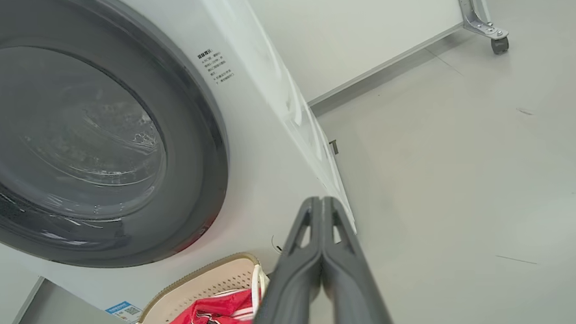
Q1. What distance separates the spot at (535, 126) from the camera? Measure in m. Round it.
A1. 0.61 metres.

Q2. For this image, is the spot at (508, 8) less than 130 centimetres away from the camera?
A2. Yes.

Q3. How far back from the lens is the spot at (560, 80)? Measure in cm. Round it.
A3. 67 centimetres.

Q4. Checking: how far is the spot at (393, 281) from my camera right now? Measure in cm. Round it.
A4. 52 centimetres.

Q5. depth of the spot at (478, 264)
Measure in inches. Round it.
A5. 18 inches.

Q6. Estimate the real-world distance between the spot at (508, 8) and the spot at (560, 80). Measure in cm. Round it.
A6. 31 centimetres.

